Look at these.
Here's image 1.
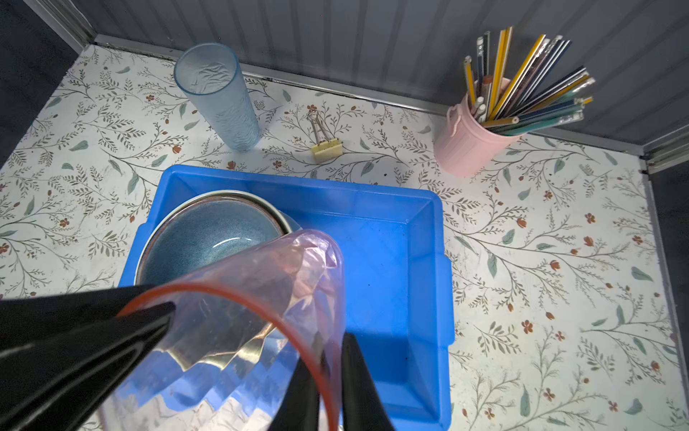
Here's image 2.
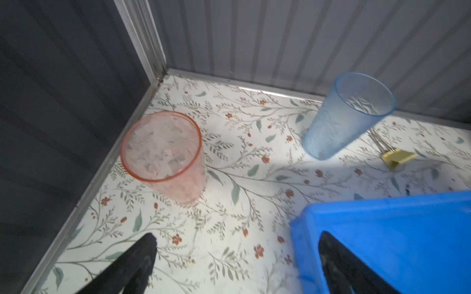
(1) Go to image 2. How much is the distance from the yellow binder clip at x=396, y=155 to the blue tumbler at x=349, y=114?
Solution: It's about 0.217 meters.
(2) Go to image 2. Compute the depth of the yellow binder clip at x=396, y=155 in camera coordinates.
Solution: Somewhere near 0.339 meters.
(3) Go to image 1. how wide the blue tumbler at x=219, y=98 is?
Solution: 0.074 meters wide.
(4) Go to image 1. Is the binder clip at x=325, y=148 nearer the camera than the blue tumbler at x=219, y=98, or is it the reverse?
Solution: The nearer one is the blue tumbler.
